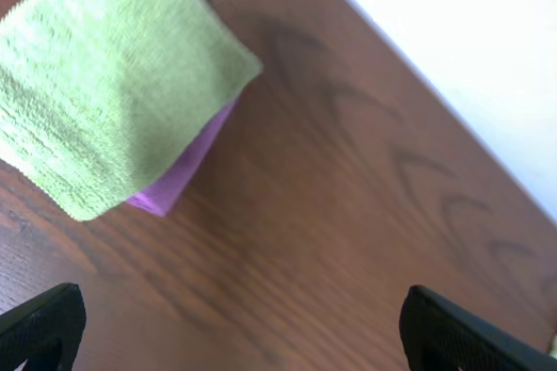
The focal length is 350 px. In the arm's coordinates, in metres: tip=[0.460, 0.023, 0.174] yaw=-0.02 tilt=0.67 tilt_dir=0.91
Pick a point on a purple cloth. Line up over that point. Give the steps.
Purple cloth: at (155, 199)
Spot straight below the gripper: (132, 237)
Offset right in the picture ≈ 0.011 m
Offset up in the picture ≈ 0.028 m
Picture right, in the arm's axes = (cos(yaw), sin(yaw)) = (cos(-0.02), sin(-0.02)) = (1.000, -0.020)
Picture up, in the arm's axes = (-sin(yaw), cos(yaw)) = (0.020, 1.000)
Move = offset right × picture right + offset up × picture up = 0.011 × (1.000, -0.020) + 0.028 × (0.020, 1.000) = (0.012, 0.028) m
Target = tip + move = (0.460, 0.023) + (0.012, 0.028) = (0.472, 0.051) m
Length of the move = √(0.012² + 0.028²) = 0.030 m
Lined up to begin with (within 0.02 m)? 0.030 ≥ 0.02, so no
